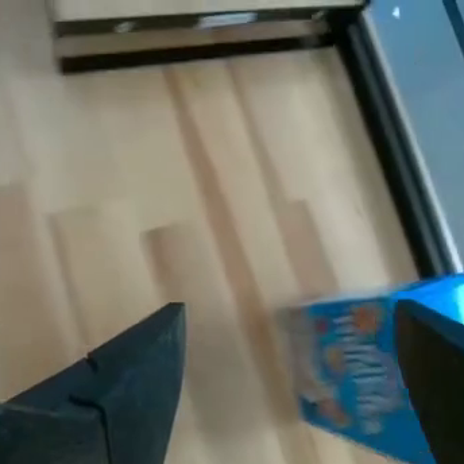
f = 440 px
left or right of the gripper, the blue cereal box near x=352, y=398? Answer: right
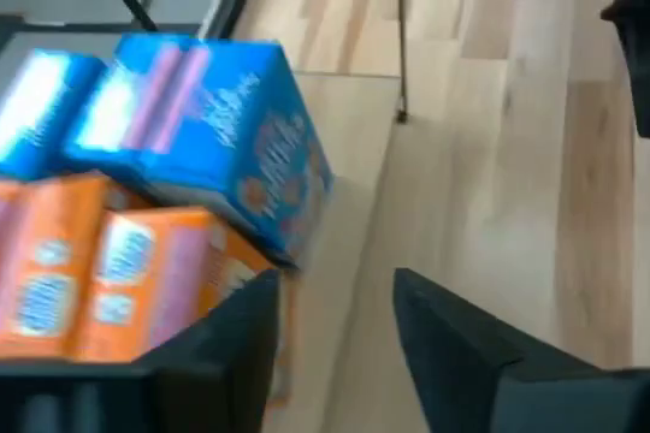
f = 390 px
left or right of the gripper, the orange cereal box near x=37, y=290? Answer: left
